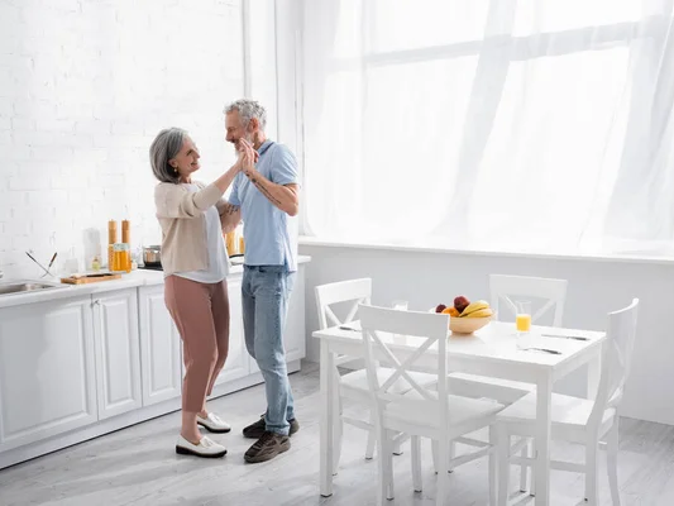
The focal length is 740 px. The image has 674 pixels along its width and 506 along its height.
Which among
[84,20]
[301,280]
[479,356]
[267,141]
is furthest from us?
[301,280]

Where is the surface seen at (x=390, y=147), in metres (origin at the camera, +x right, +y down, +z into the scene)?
(0.35, -0.69, 4.83)

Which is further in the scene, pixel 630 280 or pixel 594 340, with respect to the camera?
pixel 630 280

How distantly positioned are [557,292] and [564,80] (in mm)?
1414

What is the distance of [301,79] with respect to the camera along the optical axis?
5257 mm

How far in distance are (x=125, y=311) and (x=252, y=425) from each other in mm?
858

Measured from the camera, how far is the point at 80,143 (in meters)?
4.08

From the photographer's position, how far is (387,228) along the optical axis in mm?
4919

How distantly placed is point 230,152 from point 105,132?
3.25 feet

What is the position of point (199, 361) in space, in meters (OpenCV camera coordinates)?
(-0.62, 0.49, 3.33)

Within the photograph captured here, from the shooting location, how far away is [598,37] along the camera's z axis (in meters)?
3.99

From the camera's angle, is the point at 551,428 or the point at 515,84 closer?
the point at 551,428

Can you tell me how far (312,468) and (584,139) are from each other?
230 cm

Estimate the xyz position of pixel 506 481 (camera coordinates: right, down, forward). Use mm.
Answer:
(595, 801, 2588)

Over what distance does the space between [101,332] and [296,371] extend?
5.26 ft

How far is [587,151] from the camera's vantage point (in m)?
4.07

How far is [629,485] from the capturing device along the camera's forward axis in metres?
3.09

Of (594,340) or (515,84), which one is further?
(515,84)

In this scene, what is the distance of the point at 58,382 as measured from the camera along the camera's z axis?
3.47 m

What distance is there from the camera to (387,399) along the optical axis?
2.68m

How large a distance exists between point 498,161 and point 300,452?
207cm

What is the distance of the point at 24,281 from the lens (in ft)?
12.4

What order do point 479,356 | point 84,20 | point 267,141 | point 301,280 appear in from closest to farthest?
1. point 479,356
2. point 267,141
3. point 84,20
4. point 301,280
